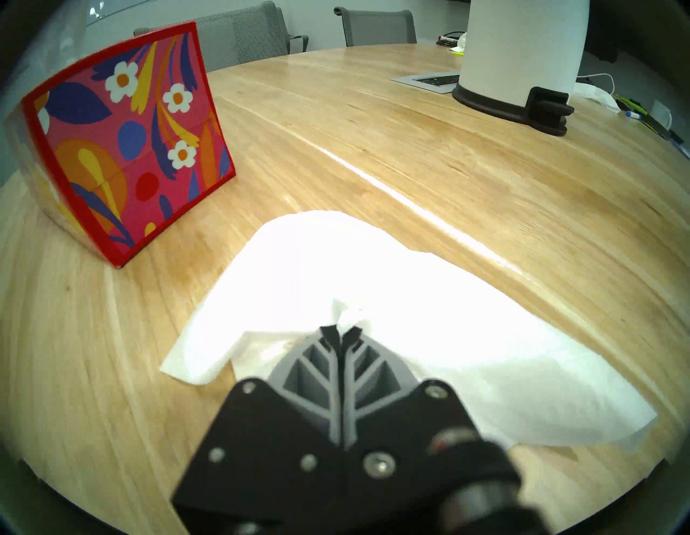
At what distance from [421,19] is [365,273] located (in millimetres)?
1698

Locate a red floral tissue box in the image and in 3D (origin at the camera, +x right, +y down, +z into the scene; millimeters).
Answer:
(127, 149), at (-125, -67, 129)

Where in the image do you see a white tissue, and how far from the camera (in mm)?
(411, 298), 129 mm

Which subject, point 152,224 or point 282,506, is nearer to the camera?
point 282,506

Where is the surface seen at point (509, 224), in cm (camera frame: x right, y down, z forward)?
(11.4, -2.9, 17.1)

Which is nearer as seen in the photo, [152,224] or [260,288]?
[260,288]

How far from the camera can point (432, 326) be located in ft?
0.40

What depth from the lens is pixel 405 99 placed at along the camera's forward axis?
359 mm

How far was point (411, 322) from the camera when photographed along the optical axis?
12.1cm

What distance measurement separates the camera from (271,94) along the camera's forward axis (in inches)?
15.40

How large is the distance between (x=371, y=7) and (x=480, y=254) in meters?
1.95

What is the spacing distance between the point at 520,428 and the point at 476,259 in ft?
0.30

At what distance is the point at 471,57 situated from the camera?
1.038 ft

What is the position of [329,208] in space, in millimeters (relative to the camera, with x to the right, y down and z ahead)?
(-10, -40, 183)

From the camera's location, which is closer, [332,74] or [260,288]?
[260,288]

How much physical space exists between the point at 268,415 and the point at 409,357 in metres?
0.07

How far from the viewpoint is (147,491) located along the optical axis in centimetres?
7.5

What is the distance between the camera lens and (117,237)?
0.464 ft

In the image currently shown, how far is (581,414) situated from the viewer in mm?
91
